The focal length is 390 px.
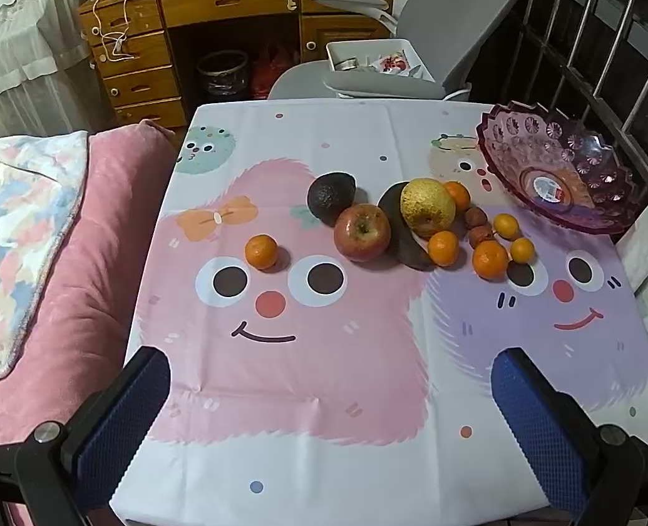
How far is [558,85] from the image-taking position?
713 mm

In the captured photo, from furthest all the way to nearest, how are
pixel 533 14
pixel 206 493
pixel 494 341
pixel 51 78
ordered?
pixel 51 78 > pixel 533 14 > pixel 494 341 > pixel 206 493

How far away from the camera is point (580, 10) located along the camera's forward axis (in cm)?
56.6

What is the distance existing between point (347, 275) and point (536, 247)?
264mm

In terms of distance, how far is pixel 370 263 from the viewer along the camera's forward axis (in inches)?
18.20

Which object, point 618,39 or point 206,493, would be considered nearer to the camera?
point 206,493

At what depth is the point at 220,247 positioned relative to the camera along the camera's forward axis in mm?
479

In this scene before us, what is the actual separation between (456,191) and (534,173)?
191 millimetres

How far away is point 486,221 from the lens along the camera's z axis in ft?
1.552

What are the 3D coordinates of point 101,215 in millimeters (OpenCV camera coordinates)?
(-450, -91, 683)

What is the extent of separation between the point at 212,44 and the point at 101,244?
1.361 metres

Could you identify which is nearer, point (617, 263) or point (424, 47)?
point (617, 263)

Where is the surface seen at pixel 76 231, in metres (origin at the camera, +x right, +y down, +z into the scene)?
(-0.498, -0.057, 0.660)

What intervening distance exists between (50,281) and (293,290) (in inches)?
19.80

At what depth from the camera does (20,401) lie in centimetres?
46.8

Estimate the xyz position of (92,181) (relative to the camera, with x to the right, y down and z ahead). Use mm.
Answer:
(-505, -173, 721)

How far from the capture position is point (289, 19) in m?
1.375

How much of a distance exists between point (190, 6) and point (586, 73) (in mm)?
1240

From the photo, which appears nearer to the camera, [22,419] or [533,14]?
[22,419]

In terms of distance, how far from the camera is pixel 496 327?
16.17 inches

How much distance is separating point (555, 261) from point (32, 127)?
188.4 cm

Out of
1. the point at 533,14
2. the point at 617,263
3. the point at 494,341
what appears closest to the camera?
the point at 494,341

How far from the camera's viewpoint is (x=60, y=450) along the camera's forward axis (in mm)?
65
